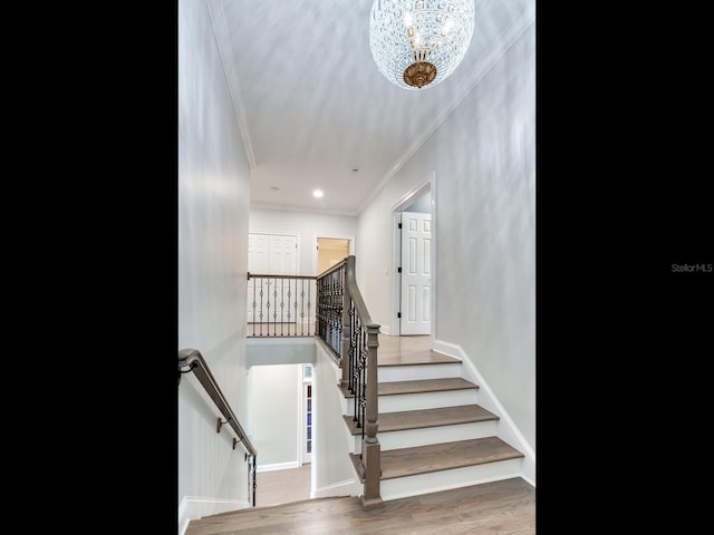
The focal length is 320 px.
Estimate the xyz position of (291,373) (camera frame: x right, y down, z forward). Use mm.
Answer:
(-1597, 2607, 7828)

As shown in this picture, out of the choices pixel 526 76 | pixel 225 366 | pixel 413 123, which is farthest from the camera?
pixel 413 123

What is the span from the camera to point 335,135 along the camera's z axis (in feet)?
12.2

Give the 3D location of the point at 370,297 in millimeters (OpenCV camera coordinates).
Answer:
(246, 522, 5652)

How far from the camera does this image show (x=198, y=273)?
5.75 ft

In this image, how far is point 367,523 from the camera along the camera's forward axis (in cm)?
169

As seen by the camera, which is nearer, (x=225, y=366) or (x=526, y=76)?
(x=526, y=76)

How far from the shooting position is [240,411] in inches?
132

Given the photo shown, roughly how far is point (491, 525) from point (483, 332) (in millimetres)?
1270

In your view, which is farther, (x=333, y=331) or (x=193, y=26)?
(x=333, y=331)

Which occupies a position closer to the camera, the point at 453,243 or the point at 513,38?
the point at 513,38

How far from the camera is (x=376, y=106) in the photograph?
123 inches

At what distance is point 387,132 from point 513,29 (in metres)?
1.64

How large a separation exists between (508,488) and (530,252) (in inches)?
58.9

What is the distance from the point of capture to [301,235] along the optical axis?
6664mm

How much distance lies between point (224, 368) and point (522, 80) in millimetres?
3068

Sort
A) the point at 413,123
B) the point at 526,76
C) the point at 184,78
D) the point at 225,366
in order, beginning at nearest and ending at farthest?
the point at 184,78 → the point at 526,76 → the point at 225,366 → the point at 413,123

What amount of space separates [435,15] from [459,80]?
55.6 inches

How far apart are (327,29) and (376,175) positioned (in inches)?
110

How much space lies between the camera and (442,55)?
1.60 meters

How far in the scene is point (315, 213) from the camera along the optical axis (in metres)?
6.74

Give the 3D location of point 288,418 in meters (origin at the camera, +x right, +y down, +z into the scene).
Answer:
(-1.65, 3.63, 7.69)

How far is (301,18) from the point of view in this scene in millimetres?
2117
